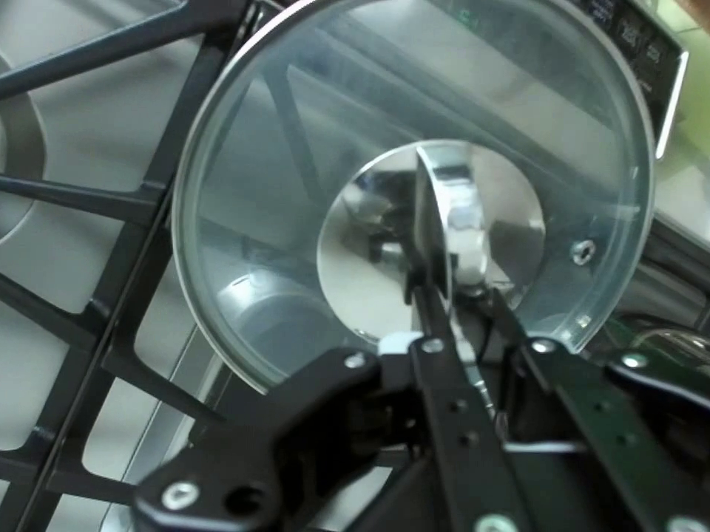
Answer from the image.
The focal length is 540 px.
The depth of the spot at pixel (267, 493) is 3.4 in.
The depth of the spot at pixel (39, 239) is 12.3 in.
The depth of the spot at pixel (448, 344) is 5.1 in.
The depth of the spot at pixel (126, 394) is 13.5 in.
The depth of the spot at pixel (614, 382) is 4.6 in.
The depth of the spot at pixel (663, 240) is 13.4 in.
